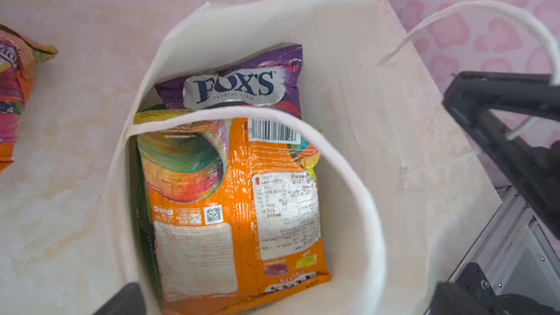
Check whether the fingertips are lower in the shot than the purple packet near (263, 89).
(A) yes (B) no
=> A
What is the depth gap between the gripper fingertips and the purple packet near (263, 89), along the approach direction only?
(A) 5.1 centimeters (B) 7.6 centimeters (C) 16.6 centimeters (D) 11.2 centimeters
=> C
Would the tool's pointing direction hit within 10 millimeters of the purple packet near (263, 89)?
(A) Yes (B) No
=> B
